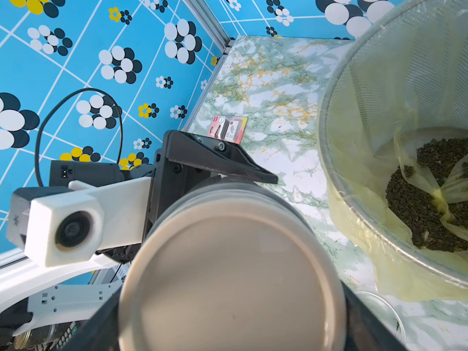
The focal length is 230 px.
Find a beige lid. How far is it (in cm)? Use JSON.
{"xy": [232, 298], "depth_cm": 7.5}
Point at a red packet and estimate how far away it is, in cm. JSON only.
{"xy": [227, 127], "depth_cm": 67.6}
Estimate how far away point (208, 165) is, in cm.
15.0
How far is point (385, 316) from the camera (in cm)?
37.7
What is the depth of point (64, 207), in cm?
11.5
